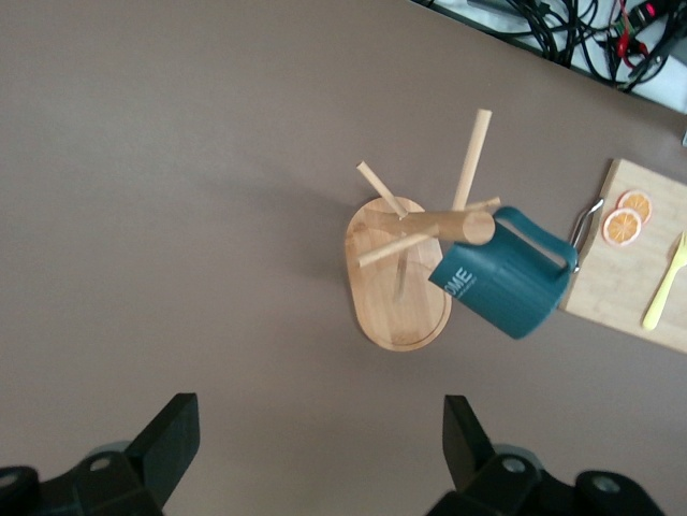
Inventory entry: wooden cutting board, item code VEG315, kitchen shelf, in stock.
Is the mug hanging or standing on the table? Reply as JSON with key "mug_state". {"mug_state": "hanging"}
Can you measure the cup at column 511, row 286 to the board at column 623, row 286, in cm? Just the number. 40.8
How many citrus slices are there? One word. Two
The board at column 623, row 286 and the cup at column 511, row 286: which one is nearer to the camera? cup
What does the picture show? A teal mug on a wooden mug tree, beside a wooden board with citrus slices and a yellow utensil, with black gripper parts at the bottom and cables in the top corner.
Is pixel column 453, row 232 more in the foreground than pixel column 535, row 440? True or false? True
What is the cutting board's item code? VEG315
